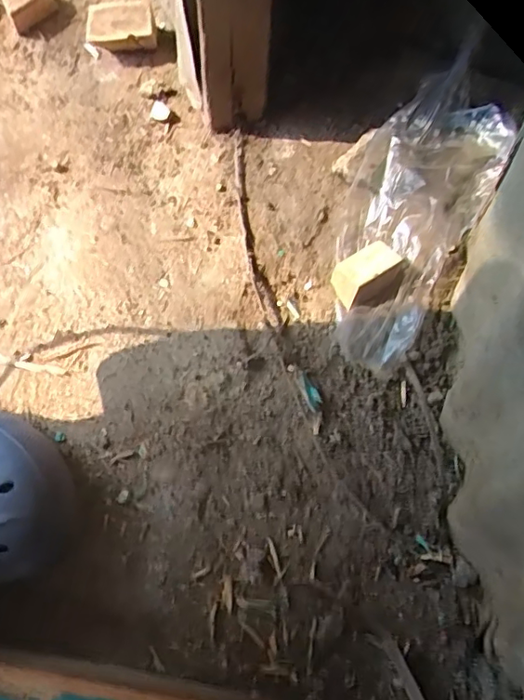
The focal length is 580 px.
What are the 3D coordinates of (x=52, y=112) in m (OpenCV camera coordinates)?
(-0.176, -0.199, 0.490)

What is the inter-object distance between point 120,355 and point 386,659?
26.2 cm

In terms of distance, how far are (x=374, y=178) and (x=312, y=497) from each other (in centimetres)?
24.3

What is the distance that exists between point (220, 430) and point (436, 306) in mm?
182

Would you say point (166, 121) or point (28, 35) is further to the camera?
point (28, 35)

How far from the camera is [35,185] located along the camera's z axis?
0.467 m

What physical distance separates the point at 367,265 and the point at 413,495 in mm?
160

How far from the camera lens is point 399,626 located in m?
0.356

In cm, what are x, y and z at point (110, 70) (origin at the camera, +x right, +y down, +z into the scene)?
(-13.0, -23.8, 50.0)

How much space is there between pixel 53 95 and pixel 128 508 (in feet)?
1.157

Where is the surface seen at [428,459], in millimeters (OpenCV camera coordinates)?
(113, 75, 394)

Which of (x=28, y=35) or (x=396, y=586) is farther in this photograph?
(x=28, y=35)

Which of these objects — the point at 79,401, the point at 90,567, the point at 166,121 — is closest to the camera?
the point at 90,567

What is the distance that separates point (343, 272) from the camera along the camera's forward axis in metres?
0.409

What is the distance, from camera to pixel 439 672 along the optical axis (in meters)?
0.344

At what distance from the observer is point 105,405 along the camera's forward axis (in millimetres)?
405

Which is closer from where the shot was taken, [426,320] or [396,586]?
[396,586]

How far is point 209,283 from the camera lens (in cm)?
42.8

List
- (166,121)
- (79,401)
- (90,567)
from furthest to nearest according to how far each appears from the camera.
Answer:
(166,121) > (79,401) > (90,567)

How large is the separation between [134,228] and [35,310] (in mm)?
96

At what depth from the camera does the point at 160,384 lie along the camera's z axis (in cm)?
40.3

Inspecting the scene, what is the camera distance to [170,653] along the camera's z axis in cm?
34.7

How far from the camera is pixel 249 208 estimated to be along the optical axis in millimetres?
444
